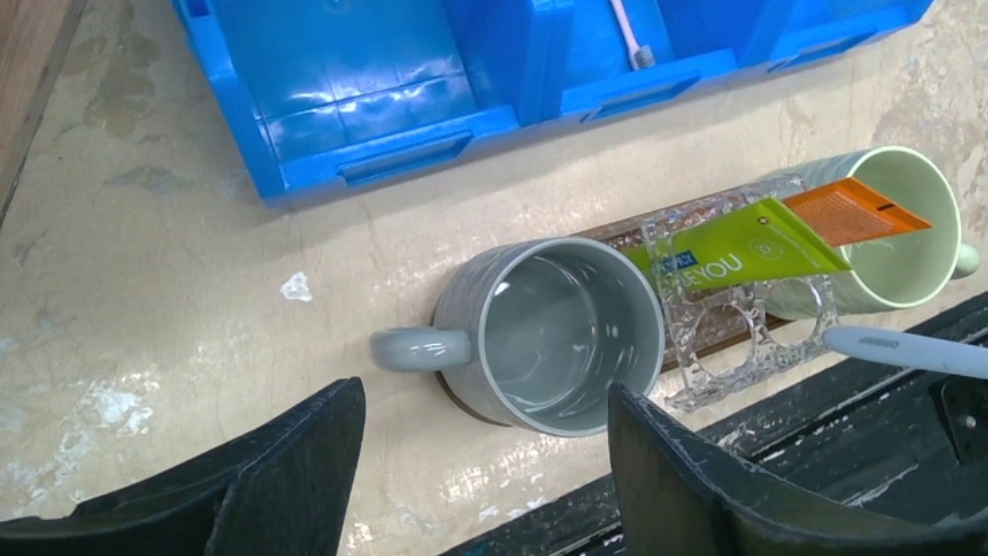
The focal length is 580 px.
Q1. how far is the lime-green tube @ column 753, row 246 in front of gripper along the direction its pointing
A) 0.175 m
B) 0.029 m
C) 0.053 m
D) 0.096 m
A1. D

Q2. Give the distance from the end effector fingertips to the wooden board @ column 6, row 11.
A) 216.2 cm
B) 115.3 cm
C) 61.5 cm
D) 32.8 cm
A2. D

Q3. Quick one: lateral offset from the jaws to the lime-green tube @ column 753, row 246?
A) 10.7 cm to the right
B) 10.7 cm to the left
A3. A

